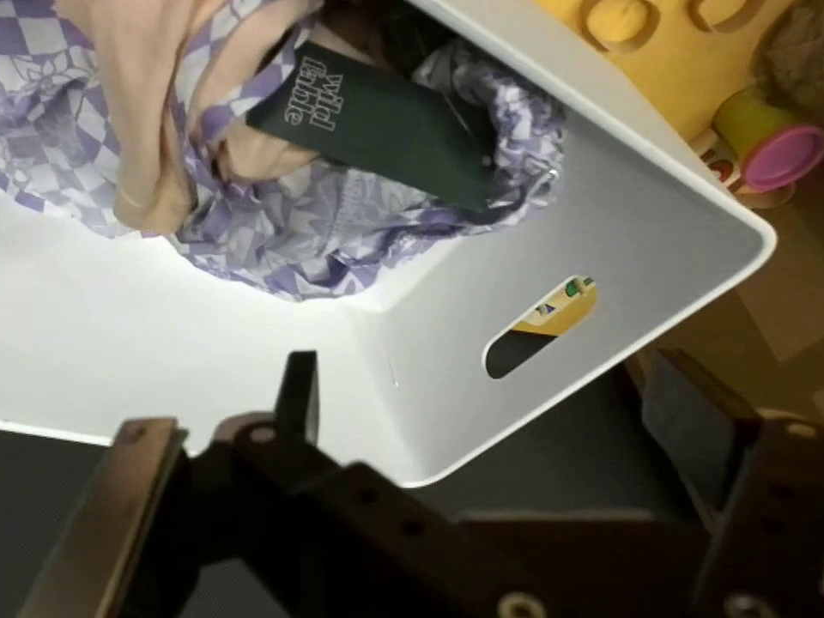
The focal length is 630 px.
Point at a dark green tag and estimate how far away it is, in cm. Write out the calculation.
Location: (396, 130)
Endpoints: (363, 168), (398, 77)
Size in the image = √((398 − 363)² + (168 − 77)²) = 97 px
True size ≈ 4.1 cm
Depth = focal length × true size / size in the image = 630 × 4.1 / 97 = 26.6 cm
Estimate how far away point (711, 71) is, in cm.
46.3
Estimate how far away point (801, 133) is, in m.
0.437
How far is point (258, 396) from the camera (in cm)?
41.7
